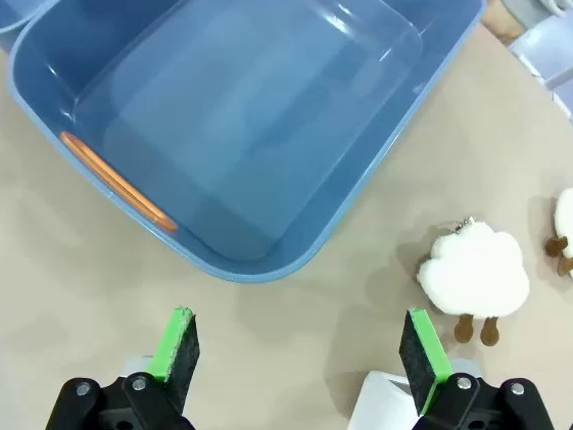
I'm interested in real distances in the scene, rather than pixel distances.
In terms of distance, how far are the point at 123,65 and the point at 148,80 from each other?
0.083ft

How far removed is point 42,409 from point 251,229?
0.710ft

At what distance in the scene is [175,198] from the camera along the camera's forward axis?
0.242m

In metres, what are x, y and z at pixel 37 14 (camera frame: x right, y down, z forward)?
(-0.142, -0.113, 0.155)

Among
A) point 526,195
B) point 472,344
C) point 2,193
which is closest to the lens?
point 2,193

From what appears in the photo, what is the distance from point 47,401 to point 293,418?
18.7 centimetres

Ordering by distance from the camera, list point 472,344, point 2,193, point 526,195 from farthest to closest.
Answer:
1. point 526,195
2. point 472,344
3. point 2,193

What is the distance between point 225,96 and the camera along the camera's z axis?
0.845 feet

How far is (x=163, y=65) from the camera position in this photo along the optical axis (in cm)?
25.3

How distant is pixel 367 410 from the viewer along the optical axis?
22.1 centimetres

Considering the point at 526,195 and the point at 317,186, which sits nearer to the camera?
the point at 317,186

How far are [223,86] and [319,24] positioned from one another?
3.86 inches

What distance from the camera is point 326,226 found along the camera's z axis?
162mm

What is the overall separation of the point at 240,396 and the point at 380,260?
0.140 m

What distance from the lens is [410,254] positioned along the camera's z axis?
0.882 feet

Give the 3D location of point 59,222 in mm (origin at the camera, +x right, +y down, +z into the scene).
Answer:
(-163, 5, 234)

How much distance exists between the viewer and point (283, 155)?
25.7cm

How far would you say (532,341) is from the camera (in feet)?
0.910

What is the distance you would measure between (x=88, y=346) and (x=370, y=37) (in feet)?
1.068

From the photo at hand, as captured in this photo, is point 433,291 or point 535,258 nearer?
point 433,291

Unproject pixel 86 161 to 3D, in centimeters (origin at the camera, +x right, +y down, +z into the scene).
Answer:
(-9.8, -2.6, 16.3)

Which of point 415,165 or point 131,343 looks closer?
point 131,343

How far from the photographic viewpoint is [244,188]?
0.822 ft
